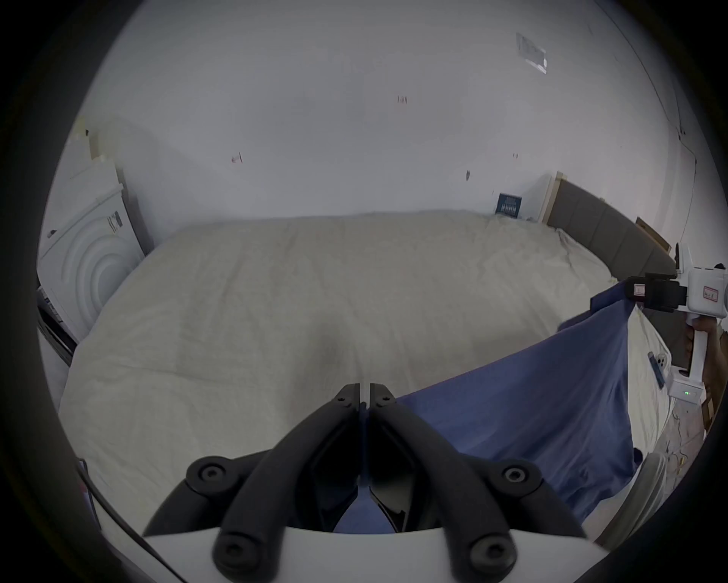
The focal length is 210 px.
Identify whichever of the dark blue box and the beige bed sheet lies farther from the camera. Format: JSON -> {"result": "dark blue box"}
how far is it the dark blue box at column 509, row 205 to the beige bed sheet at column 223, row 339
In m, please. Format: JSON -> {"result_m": 1.321}
